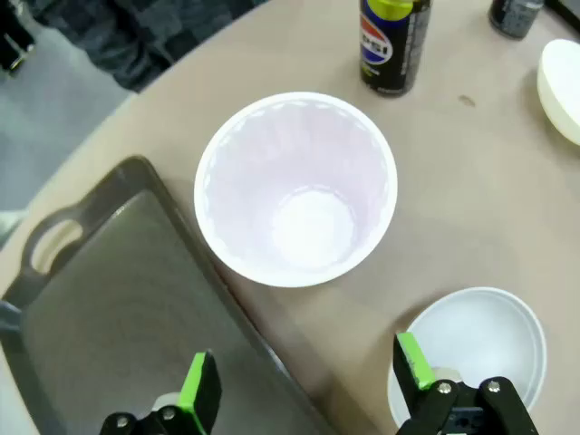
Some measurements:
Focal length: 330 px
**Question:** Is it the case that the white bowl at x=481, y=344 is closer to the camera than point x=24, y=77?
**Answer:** yes

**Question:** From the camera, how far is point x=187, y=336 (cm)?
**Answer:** roughly 23.7 centimetres

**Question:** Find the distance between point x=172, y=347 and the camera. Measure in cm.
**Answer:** roughly 23.6 centimetres

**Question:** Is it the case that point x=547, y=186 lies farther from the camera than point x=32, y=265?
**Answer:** no

